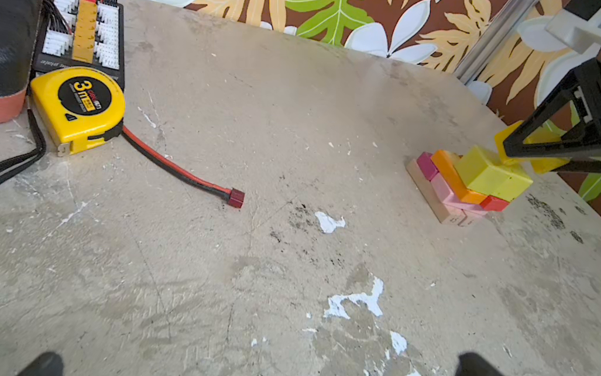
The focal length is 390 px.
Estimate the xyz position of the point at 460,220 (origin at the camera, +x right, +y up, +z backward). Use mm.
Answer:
(164, -29, -438)

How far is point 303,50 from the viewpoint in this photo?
56.1 centimetres

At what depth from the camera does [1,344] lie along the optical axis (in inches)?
6.87

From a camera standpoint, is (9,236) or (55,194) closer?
(9,236)

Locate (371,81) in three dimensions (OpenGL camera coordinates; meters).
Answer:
(0.104, 0.153, -0.605)

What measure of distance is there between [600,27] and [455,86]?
0.458m

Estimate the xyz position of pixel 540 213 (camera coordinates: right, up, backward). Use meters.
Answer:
(0.316, -0.028, -0.569)

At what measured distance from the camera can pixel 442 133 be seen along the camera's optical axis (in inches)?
23.44

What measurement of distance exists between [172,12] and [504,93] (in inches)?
27.67

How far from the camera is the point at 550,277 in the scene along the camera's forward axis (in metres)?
0.464

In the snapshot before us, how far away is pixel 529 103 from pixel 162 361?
0.840 metres

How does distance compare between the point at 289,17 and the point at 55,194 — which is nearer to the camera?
the point at 55,194

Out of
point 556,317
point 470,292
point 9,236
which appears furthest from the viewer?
point 556,317

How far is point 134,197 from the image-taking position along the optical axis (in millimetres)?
262

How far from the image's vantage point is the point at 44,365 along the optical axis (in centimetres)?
8.5

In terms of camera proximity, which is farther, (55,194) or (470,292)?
(470,292)

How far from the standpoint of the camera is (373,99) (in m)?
0.562

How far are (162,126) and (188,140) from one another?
0.024 meters

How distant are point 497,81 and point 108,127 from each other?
834mm

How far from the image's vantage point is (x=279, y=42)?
1.786ft

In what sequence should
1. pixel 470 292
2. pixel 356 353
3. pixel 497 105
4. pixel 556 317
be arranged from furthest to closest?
pixel 497 105 > pixel 556 317 > pixel 470 292 > pixel 356 353

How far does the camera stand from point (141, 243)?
0.242m

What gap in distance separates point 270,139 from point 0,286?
247 millimetres
